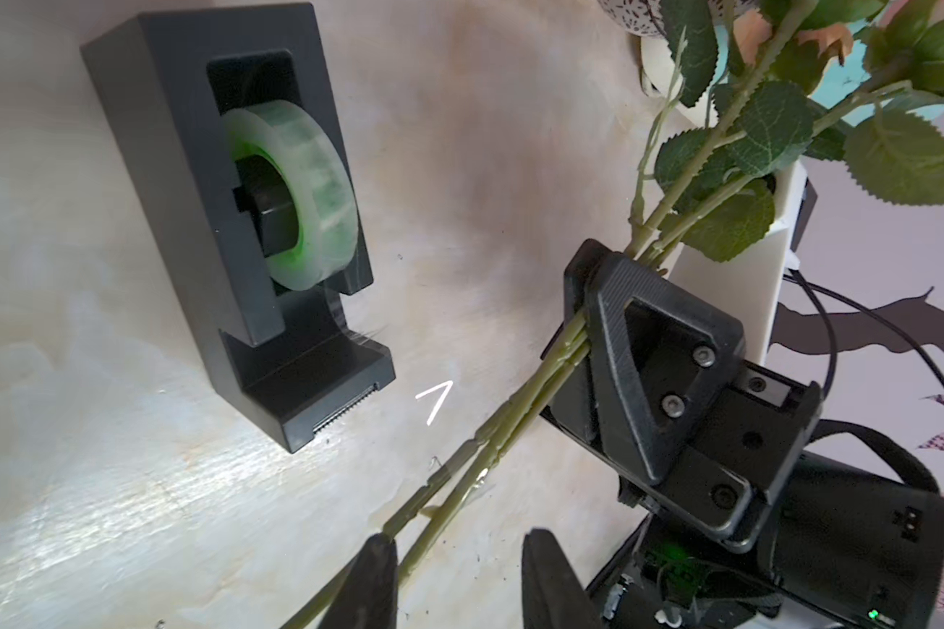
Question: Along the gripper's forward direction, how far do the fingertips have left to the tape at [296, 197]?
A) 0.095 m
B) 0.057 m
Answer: B

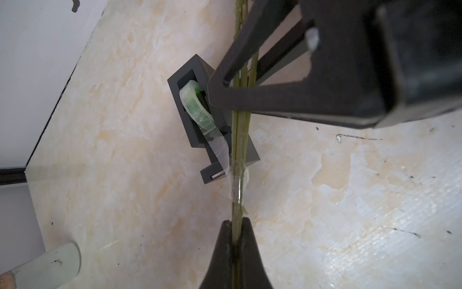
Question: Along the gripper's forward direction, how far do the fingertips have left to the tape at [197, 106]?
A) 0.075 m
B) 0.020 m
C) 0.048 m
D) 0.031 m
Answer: A

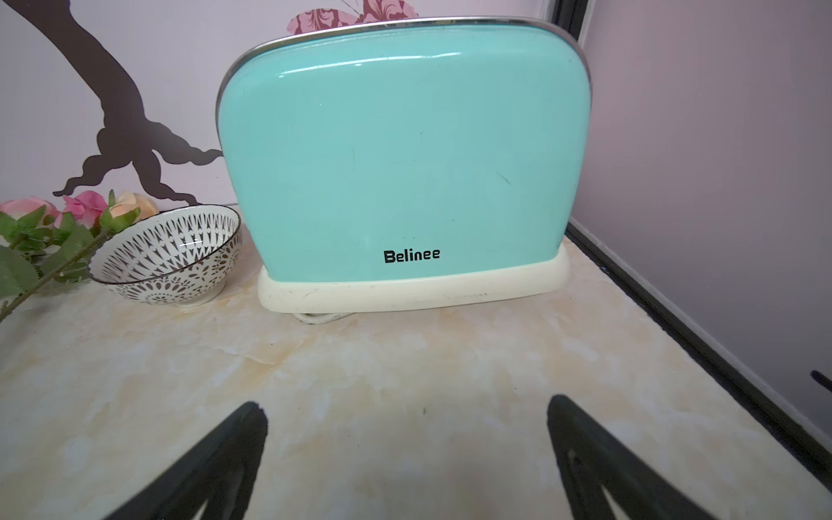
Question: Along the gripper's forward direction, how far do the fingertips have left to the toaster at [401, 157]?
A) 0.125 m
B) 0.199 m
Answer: A

